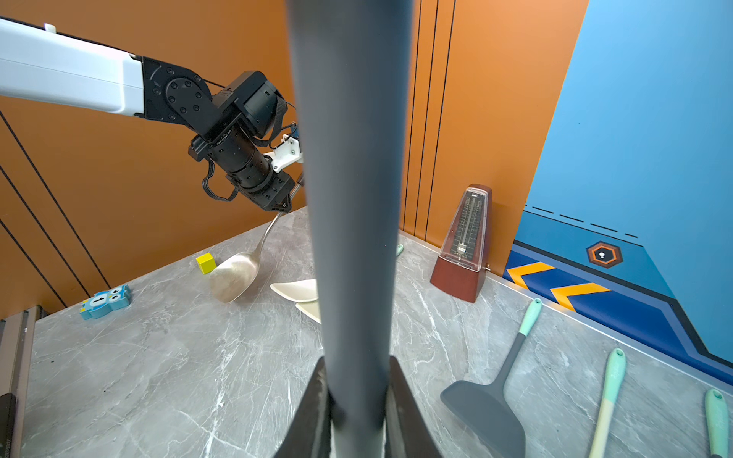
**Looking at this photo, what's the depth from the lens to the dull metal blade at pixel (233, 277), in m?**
Somewhere near 0.472 metres.

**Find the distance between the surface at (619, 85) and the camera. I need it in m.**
0.369 metres or so.

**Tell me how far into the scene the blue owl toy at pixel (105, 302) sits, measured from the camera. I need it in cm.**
Roughly 48.9 centimetres from the viewpoint.

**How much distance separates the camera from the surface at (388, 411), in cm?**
Maybe 7.0 centimetres.

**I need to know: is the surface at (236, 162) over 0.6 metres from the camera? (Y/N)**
N

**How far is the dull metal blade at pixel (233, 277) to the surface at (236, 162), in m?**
Close to 0.216 metres.

